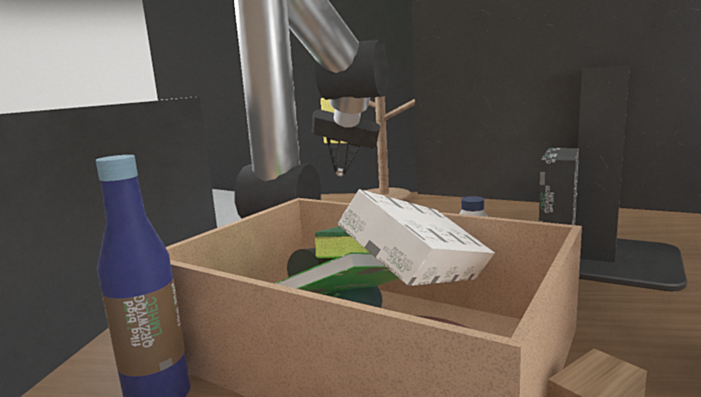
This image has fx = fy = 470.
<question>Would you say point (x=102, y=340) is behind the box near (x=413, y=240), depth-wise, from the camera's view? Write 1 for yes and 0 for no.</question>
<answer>1</answer>
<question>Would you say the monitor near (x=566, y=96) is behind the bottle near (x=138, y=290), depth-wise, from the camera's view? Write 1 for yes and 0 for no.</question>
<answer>1</answer>
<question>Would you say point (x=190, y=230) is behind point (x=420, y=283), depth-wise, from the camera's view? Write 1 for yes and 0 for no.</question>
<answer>1</answer>
